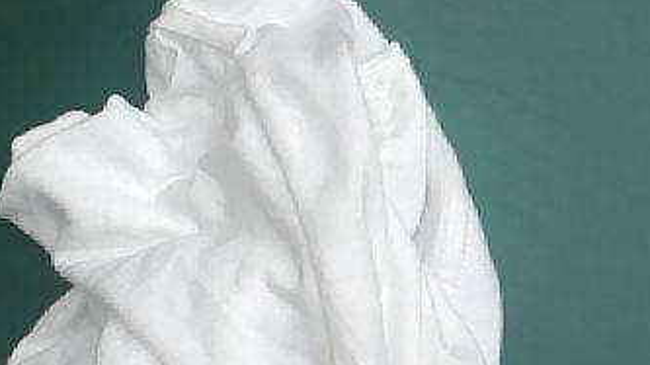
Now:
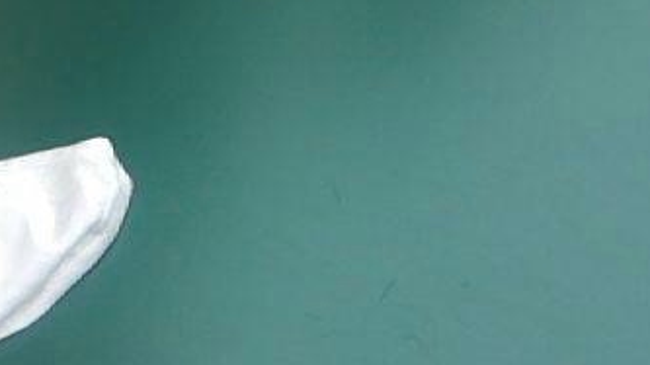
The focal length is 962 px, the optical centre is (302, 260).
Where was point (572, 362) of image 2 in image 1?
[559, 154]
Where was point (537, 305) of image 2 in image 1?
[507, 76]
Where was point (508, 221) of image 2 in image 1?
out of view
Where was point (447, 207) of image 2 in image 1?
out of view
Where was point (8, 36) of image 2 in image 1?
out of view
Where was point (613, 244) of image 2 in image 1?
out of view
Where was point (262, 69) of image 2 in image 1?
out of view
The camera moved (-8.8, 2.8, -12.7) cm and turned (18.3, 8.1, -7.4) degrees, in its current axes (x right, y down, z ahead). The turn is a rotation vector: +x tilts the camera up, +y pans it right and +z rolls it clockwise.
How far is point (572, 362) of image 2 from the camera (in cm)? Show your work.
In image 1: (559, 154)
Lens distortion: small
Without the rotation = (559, 154) rotated by (-18.3, -8.1, 7.4) degrees = (412, 488)
Disparity in x = 412 - 572 = -160 px
Pixels from centre = 412 - 302 = 110 px
Depth = (focal length * move right - pixels from centre * move ahead) / disparity = (962 * (-8.8) - 110 * (-12.7)) / (-160) = (-8465.6 - (-1397)) / (-160) = -7068.6 / (-160) = 44.2 cm
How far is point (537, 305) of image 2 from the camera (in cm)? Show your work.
In image 1: (507, 76)
Lens distortion: small
Without the rotation = (507, 76) rotated by (-18.3, -8.1, 7.4) degrees = (368, 405)
Disparity in x = 368 - 537 = -169 px
Pixels from centre = 368 - 302 = 66 px
Depth = (focal length * move right - pixels from centre * move ahead) / disparity = (962 * (-8.8) - 66 * (-12.7)) / (-169) = (-8465.6 - (-838.2)) / (-169) = -7627.4 / (-169) = 45.1 cm
